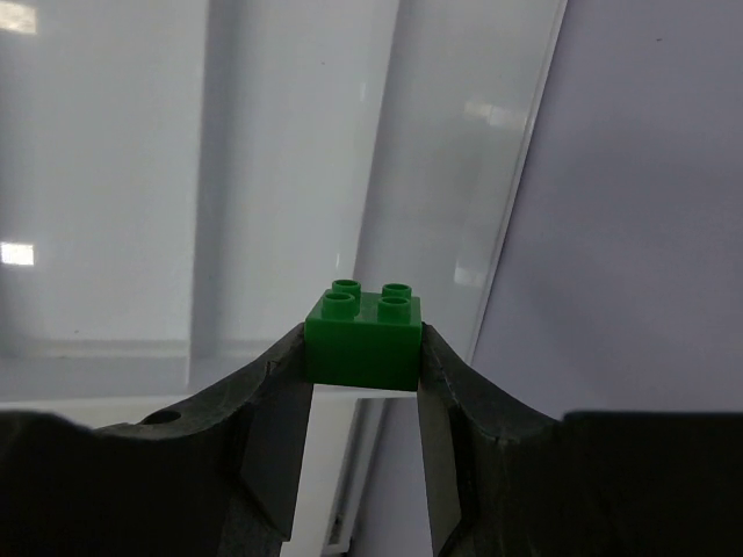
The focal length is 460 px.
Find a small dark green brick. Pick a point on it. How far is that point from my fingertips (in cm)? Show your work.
Where the fingertips would meet: pixel (364, 332), depth ≈ 14.9 cm
Small dark green brick: pixel (362, 335), depth ≈ 12.4 cm
Forward = object depth - fingertip depth = 12.4 - 14.9 = -2.5 cm
Right of the fingertips ≈ 0.0 cm
Down from the fingertips ≈ -0.2 cm
Distance = sqrt(forward^2 + right^2 + down^2) = sqrt((-2.5)^2 + 0.0^2 + (-0.2)^2) = 2.5 cm
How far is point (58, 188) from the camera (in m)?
0.216
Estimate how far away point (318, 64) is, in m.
0.227
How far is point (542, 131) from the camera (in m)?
0.234
